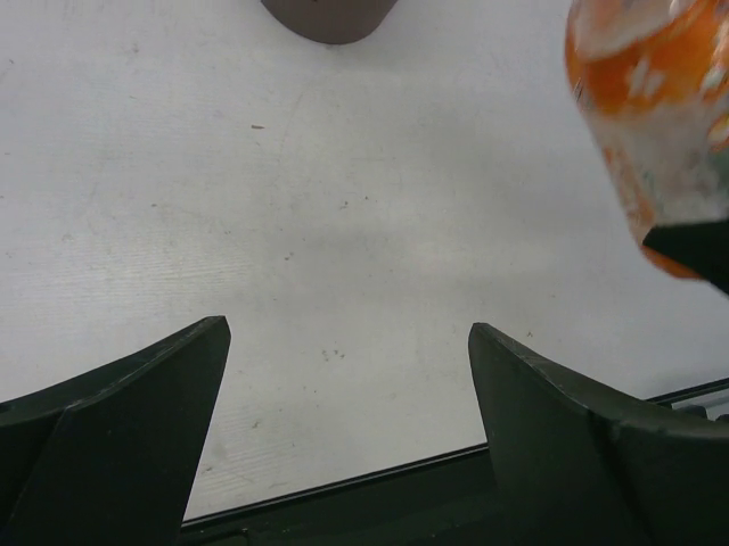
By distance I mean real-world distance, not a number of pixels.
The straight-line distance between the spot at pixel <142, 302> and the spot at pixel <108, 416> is 32.9 centimetres.
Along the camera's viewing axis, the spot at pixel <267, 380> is 40.7 centimetres out.
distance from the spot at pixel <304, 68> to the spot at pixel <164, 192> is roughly 19.3 centimetres
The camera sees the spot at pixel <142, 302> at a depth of 37.7 centimetres.
